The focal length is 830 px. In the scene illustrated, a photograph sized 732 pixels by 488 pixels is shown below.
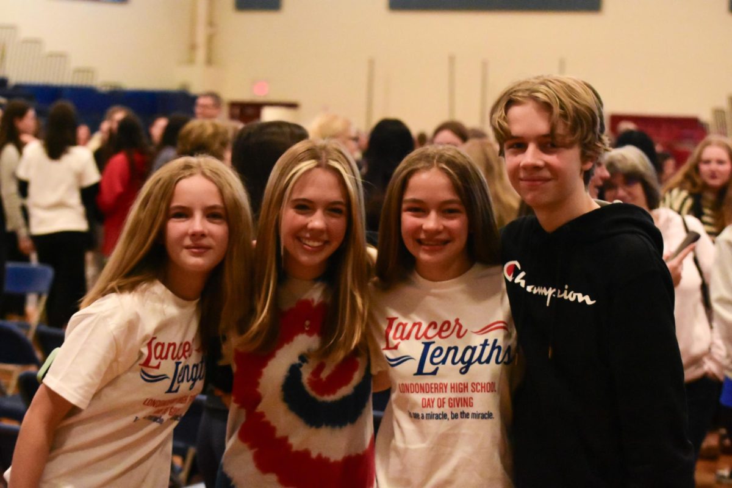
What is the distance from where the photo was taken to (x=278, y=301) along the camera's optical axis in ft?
6.87

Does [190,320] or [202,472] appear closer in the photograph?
[190,320]

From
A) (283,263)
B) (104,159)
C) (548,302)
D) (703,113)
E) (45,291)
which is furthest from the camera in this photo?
(703,113)

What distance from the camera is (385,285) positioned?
2.10 meters

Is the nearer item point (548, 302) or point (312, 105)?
point (548, 302)

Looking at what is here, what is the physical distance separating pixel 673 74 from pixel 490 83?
2.96 meters

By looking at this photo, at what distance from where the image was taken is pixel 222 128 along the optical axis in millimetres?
4027

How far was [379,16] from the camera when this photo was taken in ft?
47.5

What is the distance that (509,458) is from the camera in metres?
1.91

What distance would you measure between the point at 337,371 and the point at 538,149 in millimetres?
768

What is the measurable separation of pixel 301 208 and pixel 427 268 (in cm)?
35

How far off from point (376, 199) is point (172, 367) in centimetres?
169

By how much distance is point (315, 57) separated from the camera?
584 inches

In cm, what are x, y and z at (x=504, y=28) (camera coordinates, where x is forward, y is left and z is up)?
(1405, -235, 367)

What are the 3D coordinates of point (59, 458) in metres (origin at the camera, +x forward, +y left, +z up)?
(1.89, 0.70, -0.49)

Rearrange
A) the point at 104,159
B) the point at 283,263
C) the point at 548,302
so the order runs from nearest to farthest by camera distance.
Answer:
the point at 548,302
the point at 283,263
the point at 104,159

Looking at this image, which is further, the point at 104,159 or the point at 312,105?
the point at 312,105

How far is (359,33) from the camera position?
14.6 m

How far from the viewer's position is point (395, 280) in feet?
6.84

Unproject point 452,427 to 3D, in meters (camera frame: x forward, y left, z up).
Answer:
(1.91, -0.20, -0.42)

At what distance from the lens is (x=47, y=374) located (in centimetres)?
187

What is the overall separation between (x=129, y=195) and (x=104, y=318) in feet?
13.2

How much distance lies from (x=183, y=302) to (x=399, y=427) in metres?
0.60
